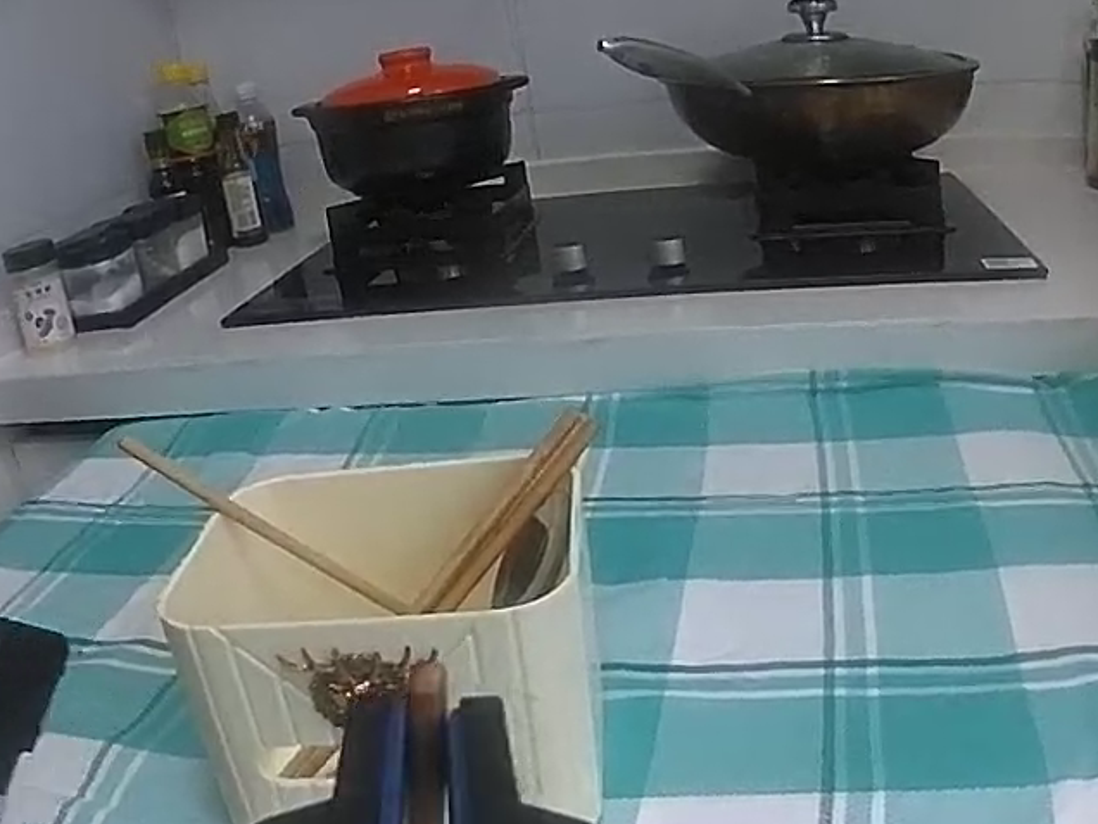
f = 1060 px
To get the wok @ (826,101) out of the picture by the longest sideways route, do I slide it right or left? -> left
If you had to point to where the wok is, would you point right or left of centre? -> right
